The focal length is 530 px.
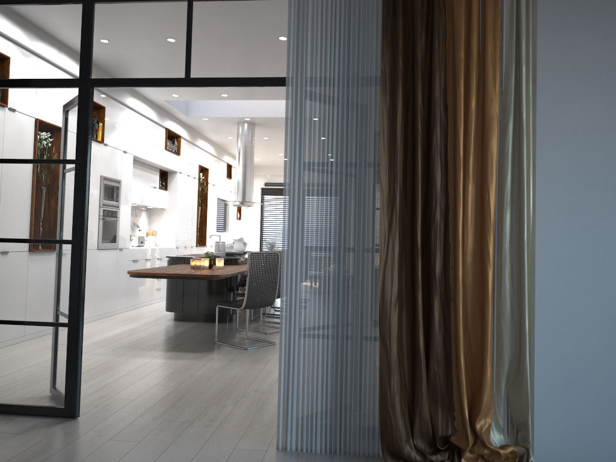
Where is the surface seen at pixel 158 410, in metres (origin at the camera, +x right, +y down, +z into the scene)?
(-0.99, 1.28, 3.52)

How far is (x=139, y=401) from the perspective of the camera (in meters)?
3.71

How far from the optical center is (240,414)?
349cm

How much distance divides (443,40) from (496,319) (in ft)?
5.01

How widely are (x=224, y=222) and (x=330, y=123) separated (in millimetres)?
11144

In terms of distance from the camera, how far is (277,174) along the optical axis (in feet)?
52.4

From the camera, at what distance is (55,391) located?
11.0 feet

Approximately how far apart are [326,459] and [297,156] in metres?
1.63

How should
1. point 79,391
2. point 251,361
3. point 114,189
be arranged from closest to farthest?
point 79,391 → point 251,361 → point 114,189

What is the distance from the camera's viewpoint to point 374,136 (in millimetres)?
2944

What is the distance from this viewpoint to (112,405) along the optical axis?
11.8ft

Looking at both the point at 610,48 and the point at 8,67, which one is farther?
the point at 8,67

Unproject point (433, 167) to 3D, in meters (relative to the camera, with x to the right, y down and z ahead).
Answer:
(0.67, -0.26, 2.84)

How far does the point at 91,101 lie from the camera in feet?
11.2

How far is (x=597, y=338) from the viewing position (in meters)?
2.82

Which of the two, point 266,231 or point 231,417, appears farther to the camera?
point 266,231

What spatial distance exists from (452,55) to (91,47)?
225 cm

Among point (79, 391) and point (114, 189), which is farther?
point (114, 189)

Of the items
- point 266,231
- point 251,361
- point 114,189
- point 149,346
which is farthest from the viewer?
point 266,231

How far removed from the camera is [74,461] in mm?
2699

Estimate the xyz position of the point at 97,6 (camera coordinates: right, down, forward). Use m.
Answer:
(-1.36, -1.36, 3.45)

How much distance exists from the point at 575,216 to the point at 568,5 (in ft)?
3.79

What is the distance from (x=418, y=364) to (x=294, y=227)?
3.22 ft
